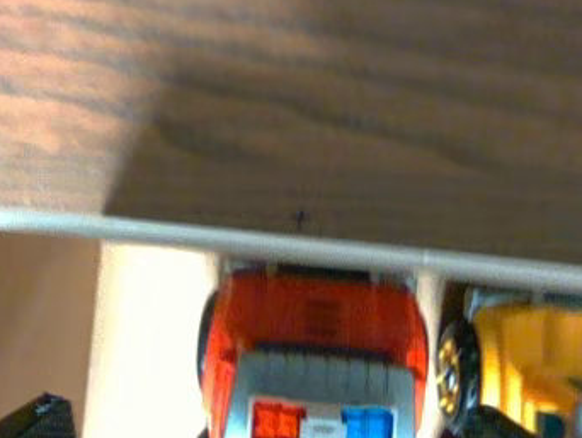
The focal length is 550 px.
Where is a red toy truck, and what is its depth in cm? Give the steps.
Position in the image: (312, 350)
Edges: (204, 405), (418, 421)
Size in the image = sqrt((418 - 204)^2 + (421 - 405)^2) = 215 px
True size: about 4.5 cm
Distance = focal length * true size / size in the image = 550 * 4.5 / 215 = 11.5 cm
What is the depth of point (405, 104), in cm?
17.9
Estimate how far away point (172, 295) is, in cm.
18.1
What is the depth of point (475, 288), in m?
0.156
